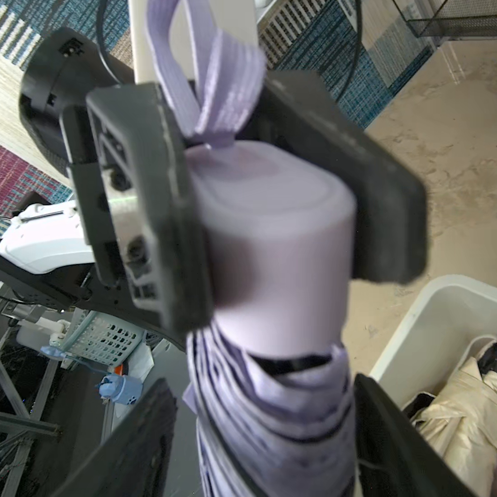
The distance separating the storage box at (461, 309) from the fingertips is 11.0 inches.
